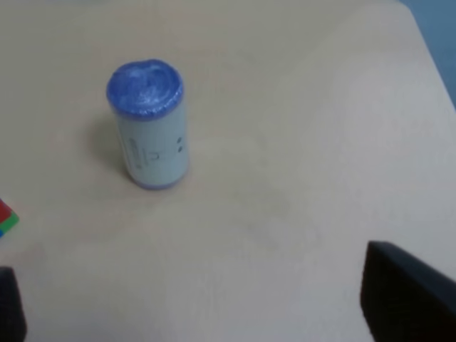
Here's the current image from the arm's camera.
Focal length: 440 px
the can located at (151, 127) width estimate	5.9 cm
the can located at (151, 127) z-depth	36.3 cm
